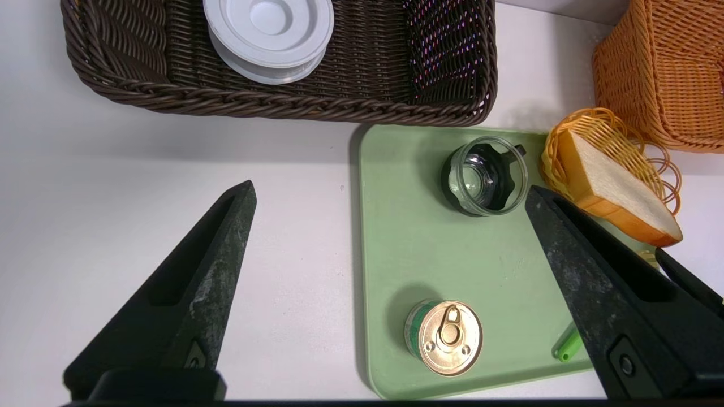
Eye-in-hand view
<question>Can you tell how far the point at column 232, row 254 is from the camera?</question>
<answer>0.100 m</answer>
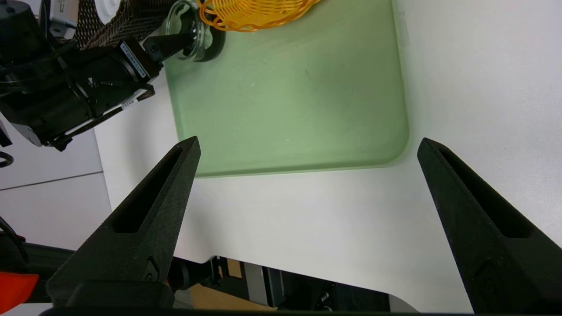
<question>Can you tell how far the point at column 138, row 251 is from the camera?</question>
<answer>0.067 m</answer>
